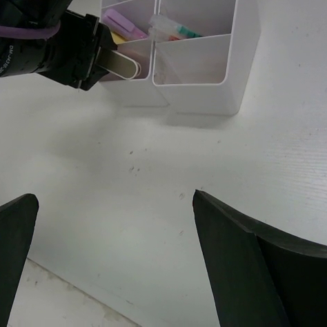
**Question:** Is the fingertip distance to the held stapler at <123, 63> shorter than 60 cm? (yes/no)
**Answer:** yes

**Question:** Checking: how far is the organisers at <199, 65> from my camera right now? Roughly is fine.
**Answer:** 34 cm

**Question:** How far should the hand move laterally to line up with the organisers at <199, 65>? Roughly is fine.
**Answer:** right by 10 cm

